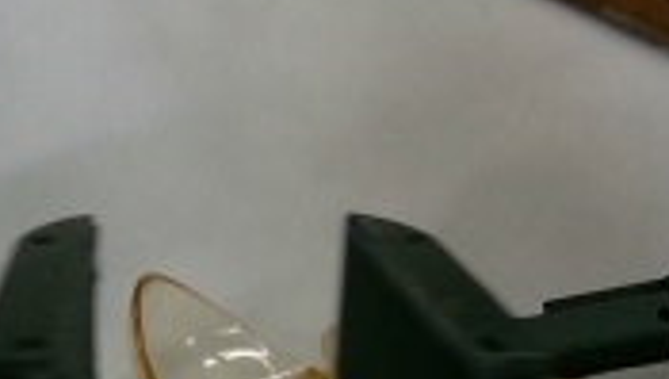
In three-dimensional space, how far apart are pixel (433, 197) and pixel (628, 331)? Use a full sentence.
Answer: Measured in 3D, the distance from pixel (433, 197) to pixel (628, 331) is 0.072 metres.
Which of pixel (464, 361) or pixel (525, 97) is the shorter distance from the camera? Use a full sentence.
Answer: Weighing pixel (464, 361) against pixel (525, 97) for camera distance, the nearer is pixel (464, 361).
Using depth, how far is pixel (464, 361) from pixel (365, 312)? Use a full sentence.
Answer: A string stretched from pixel (464, 361) to pixel (365, 312) would measure 0.022 metres.
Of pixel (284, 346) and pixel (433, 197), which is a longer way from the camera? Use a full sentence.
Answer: Comparing pixel (284, 346) with pixel (433, 197), the object at greater depth is pixel (433, 197).
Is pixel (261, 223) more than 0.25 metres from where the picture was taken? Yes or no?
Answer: No
